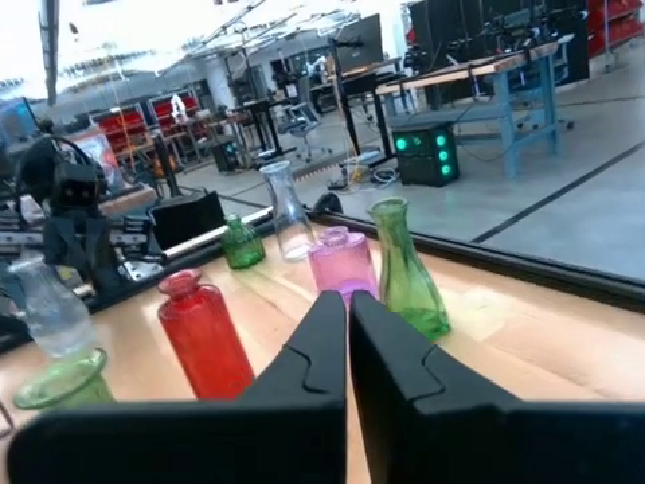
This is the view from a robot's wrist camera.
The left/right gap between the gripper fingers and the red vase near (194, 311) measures 3.4 inches to the left.
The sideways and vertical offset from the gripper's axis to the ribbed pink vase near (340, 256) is 1.4 inches to the right and 5.1 inches down.
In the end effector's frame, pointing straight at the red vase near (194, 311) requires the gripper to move down.
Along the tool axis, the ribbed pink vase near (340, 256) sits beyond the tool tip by 13.5 inches.
